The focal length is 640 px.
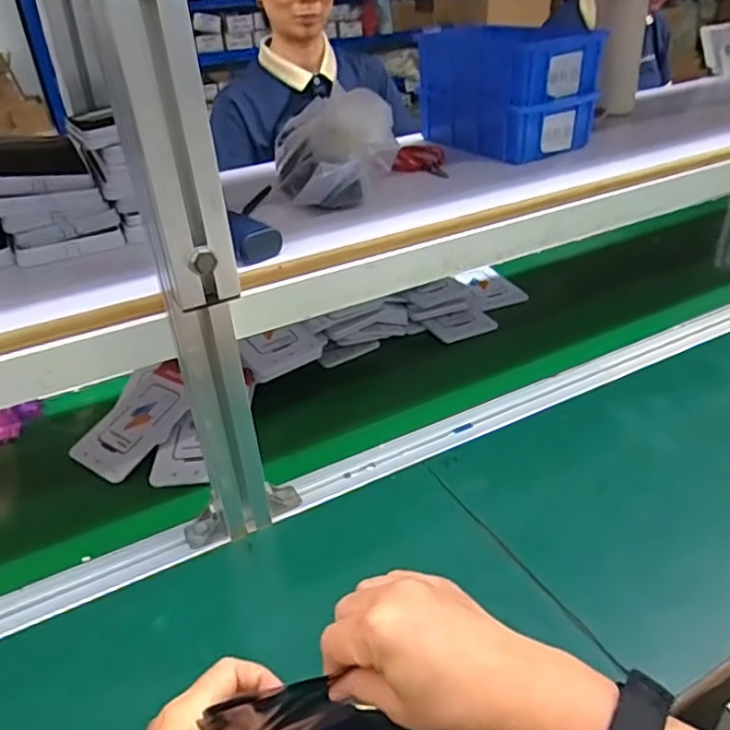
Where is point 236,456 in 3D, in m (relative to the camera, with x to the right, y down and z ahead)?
(-0.107, 0.076, 0.527)

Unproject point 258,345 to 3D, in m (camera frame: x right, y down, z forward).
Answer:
(-0.127, -0.024, 0.758)

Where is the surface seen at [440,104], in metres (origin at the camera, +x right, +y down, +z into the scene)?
(0.091, -0.316, 0.772)

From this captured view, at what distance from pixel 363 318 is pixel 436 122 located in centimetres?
26.0

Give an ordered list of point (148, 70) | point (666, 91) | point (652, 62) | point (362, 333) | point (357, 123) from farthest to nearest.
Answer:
point (652, 62) > point (666, 91) > point (362, 333) > point (357, 123) > point (148, 70)

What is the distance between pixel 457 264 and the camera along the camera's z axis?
60.6cm

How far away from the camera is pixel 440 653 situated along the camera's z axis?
318 mm

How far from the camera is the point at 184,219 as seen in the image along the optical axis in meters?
0.38

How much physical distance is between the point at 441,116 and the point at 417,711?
66.7cm

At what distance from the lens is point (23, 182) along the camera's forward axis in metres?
0.53

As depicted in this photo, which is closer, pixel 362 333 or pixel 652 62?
pixel 362 333

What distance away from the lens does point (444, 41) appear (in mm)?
725

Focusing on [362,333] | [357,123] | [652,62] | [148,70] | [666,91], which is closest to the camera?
[148,70]

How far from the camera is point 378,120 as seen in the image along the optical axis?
60.0 cm

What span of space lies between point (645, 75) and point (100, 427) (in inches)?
63.65

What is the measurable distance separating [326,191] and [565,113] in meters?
0.32

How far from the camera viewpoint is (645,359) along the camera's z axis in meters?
0.73

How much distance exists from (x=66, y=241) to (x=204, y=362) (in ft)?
0.63

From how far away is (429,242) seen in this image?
1.861ft

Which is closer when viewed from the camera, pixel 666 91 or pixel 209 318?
pixel 209 318

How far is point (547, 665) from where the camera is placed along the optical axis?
0.31 m

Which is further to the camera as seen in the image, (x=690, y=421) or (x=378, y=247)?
(x=690, y=421)

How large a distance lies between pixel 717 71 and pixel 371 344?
77.7cm
